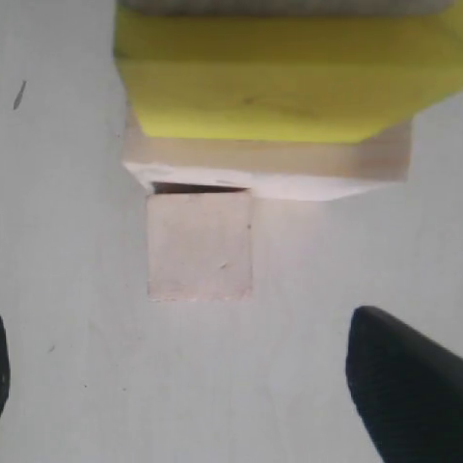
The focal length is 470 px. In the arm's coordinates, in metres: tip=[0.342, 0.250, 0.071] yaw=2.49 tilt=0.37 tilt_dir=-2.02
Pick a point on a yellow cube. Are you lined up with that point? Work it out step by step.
Yellow cube: pixel (285, 79)
Where the gripper would land: (185, 303)
Offset right in the image ≈ 0.019 m
Offset up in the image ≈ 0.056 m
Image right, in the arm's axes = (cos(yaw), sin(yaw)) = (cos(2.49), sin(2.49)) = (-0.795, 0.606)
Image up, in the arm's axes = (-sin(yaw), cos(yaw)) = (-0.606, -0.795)
Move = offset right * image right + offset up * image up = 0.019 * (-0.795, 0.606) + 0.056 * (-0.606, -0.795) = (-0.049, -0.033) m
Target = tip + move = (0.342, 0.250) + (-0.049, -0.033) = (0.293, 0.217) m
Length of the move = sqrt((-0.049)^2 + (-0.033)^2) = 0.059 m
Lined up (within 0.02 m)? 0.059 >= 0.02, so no
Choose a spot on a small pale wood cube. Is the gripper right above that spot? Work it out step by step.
Small pale wood cube: pixel (198, 231)
Where the gripper would land: (185, 303)
Offset right in the image ≈ 0.004 m
Offset up in the image ≈ 0.027 m
Image right, in the arm's axes = (cos(yaw), sin(yaw)) = (cos(2.49), sin(2.49)) = (-0.795, 0.606)
Image up, in the arm's axes = (-sin(yaw), cos(yaw)) = (-0.606, -0.795)
Move = offset right * image right + offset up * image up = 0.004 * (-0.795, 0.606) + 0.027 * (-0.606, -0.795) = (-0.020, -0.019) m
Target = tip + move = (0.342, 0.250) + (-0.020, -0.019) = (0.322, 0.231) m
Length of the move = sqrt((-0.020)^2 + (-0.019)^2) = 0.028 m
Lined up (within 0.02 m)? 0.028 >= 0.02, so no
